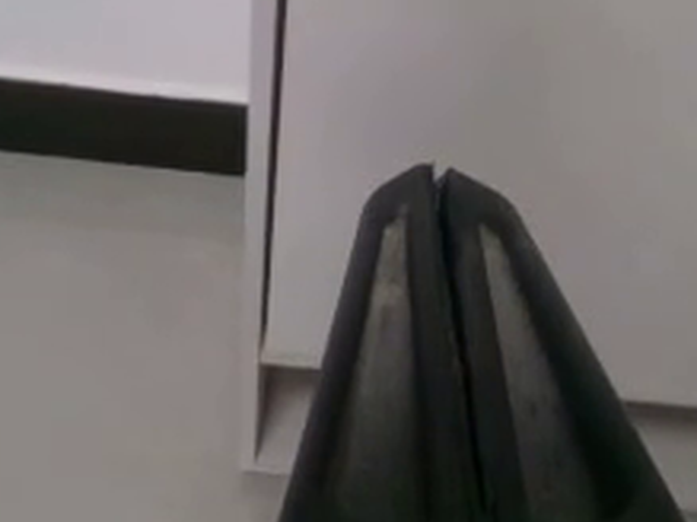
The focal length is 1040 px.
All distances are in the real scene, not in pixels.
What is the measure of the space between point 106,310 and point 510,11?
0.466 metres

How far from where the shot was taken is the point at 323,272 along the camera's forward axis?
53.4 centimetres

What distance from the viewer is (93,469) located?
70.8cm

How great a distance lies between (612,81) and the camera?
43.8cm

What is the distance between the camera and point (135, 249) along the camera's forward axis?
2.667 ft

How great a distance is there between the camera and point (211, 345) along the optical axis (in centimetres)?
77.2

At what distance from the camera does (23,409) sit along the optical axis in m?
0.727

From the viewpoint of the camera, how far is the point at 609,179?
0.482 metres

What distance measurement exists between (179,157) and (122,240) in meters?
0.087

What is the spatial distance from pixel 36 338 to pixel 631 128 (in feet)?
1.583

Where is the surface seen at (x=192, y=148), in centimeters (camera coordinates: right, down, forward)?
(-13.1, -9.3, 84.5)

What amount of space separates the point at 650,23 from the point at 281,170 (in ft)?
0.576

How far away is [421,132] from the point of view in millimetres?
462

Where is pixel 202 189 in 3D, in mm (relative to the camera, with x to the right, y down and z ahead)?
(-123, -59, 850)

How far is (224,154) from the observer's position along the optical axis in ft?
2.788

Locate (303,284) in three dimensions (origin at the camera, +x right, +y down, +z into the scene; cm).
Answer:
(-2.5, 1.2, 54.6)
